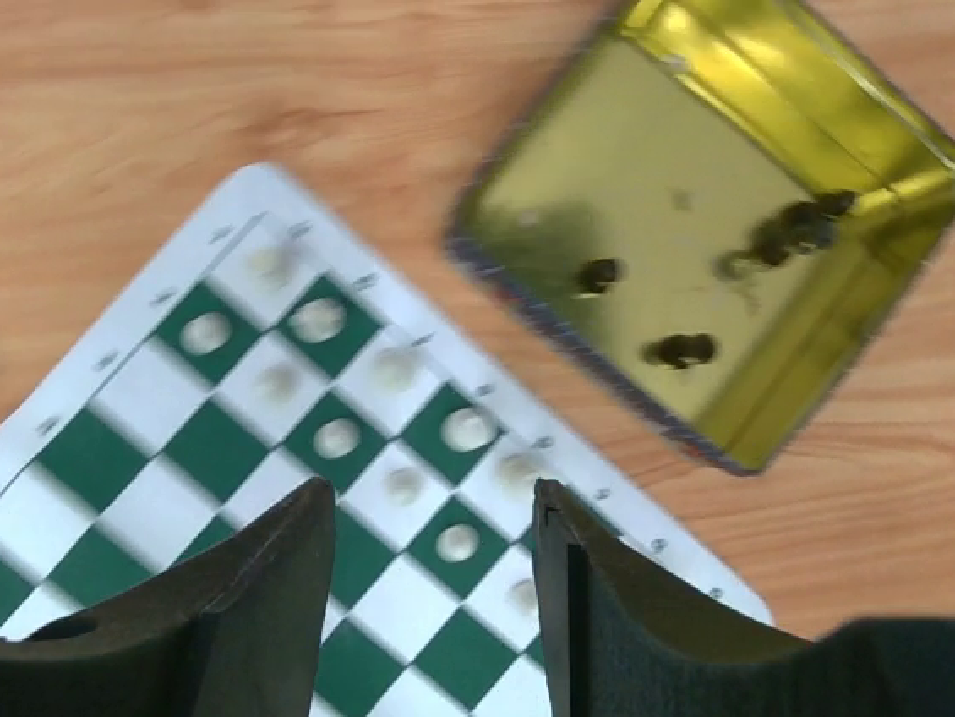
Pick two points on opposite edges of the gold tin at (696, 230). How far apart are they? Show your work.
True span ≈ 17.0 cm
Edges: (586, 366), (847, 44)
Span in the image = √((847 - 586)² + (366 - 44)²) = 414 px
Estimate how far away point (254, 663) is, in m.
0.092
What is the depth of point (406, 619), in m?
0.334
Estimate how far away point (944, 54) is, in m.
0.364
